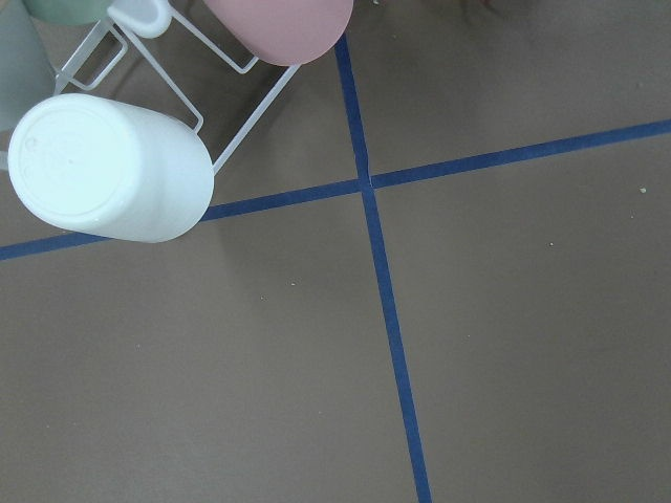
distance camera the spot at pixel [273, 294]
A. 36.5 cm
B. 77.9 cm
A. 36.5 cm
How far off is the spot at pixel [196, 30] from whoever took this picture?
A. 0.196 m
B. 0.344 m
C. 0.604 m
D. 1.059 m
B. 0.344 m
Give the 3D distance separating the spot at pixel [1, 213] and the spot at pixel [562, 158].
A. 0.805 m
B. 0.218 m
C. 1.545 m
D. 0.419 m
D. 0.419 m
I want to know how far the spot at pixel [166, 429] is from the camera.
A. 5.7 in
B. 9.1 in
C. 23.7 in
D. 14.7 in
D. 14.7 in
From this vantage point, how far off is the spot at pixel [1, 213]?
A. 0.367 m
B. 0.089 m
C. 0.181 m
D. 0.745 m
A. 0.367 m
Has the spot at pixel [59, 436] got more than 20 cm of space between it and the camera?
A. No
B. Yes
B. Yes
